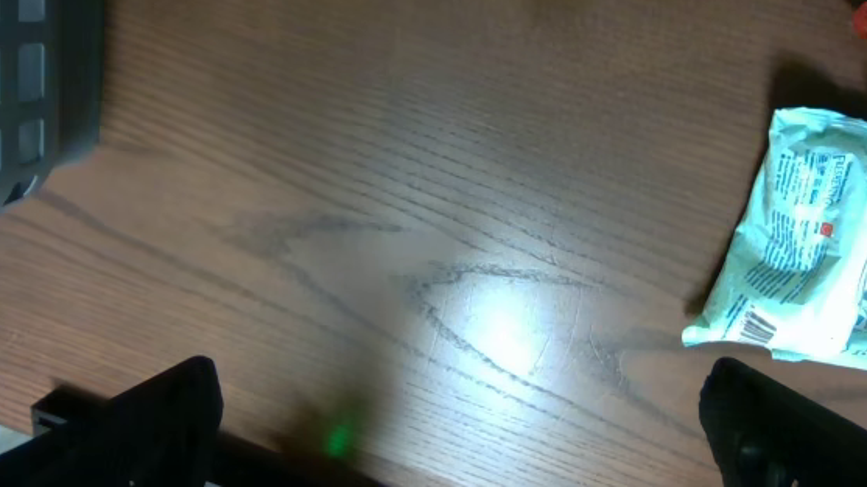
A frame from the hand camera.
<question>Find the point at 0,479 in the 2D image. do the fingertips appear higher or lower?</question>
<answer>In the 2D image, the fingertips appear higher than the point at 0,479.</answer>
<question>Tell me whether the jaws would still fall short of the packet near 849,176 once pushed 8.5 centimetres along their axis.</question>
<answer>Yes.</answer>
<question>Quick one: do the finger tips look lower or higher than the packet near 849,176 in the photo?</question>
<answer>The finger tips are lower in the photo.</answer>
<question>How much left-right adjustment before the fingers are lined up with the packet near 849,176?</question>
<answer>The lateral offset of the packet near 849,176 from the gripper fingertips is 15.3 centimetres to the right.</answer>
